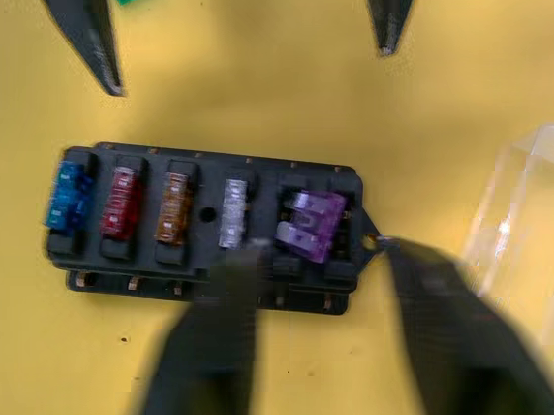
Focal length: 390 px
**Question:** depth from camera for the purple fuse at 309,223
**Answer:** Judging by eye, the purple fuse at 309,223 is 4.3 in from the camera.

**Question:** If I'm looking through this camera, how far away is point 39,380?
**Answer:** The distance between the lens and point 39,380 is 4.7 in.

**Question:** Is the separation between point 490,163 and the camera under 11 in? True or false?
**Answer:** True

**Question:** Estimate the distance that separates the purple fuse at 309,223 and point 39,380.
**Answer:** Going straight from the purple fuse at 309,223 to point 39,380 covers 3.8 in.

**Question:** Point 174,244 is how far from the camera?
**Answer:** The image puts point 174,244 at a depth of 4.3 in.

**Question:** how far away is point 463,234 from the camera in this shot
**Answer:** The depth at point 463,234 is 5.3 in.

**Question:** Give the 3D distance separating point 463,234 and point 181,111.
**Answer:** From point 463,234 to point 181,111 it is 4.3 in.

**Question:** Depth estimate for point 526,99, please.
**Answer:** Point 526,99 has a depth from the camera of 5.7 in.

